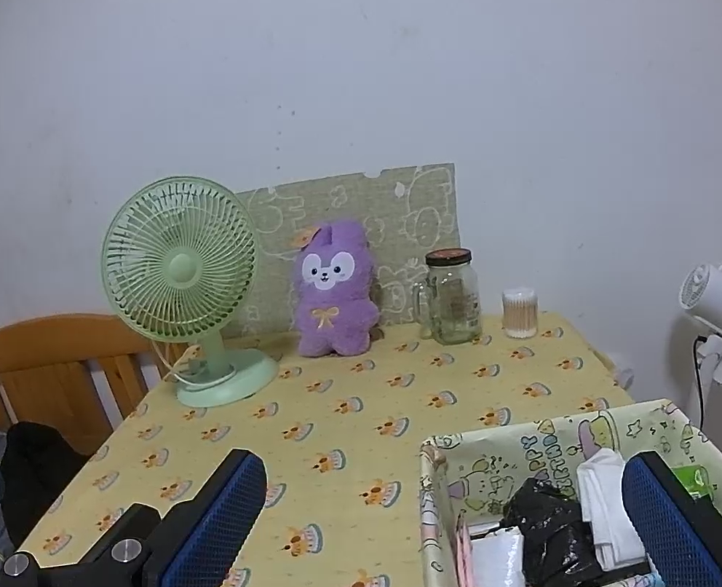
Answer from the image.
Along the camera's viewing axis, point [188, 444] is 52.6 centimeters out.
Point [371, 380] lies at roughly 62.2 centimeters from the camera.
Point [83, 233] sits 83.2 centimeters from the camera.
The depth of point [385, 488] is 39.6 centimeters.
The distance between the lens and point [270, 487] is 42.2 centimeters.
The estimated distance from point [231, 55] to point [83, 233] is 47.4 centimeters.
